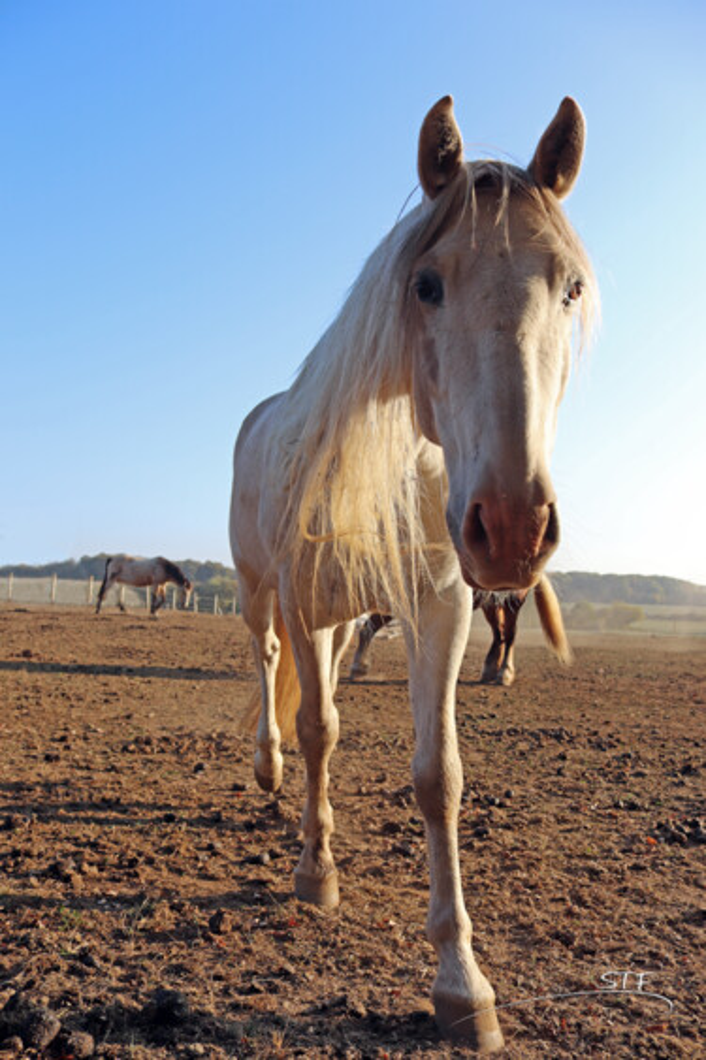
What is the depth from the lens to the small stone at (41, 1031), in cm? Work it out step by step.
Edge pixels: (41, 1007), (41, 1050)
Real span parallel to the image plane ~ 10.4 cm
Apparent span = 1050 - 1007 = 43 px
Focal length ~ 710 px
Depth = focal length * real span / apparent span = 710 * 10.4 / 43 = 171.7 cm
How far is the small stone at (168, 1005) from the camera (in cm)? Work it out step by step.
Edge pixels: (141, 1012), (189, 1011)
Real span parallel to the image plane ~ 12.5 cm
Apparent span = sqrt((189 - 141)**2 + (1012 - 1011)**2) = 48 px
Depth = focal length * real span / apparent span = 710 * 12.5 / 48 = 184.9 cm
